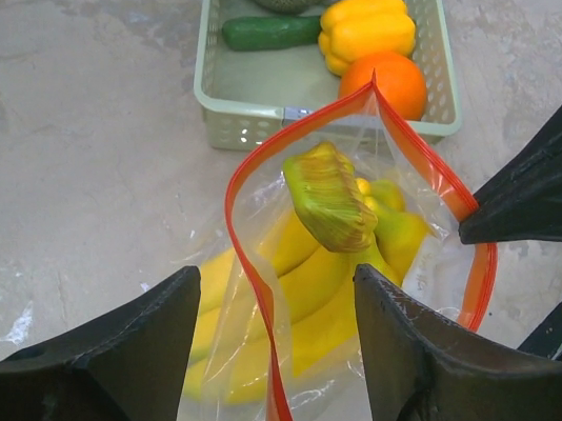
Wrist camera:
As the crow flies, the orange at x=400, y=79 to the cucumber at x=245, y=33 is 153 mm.
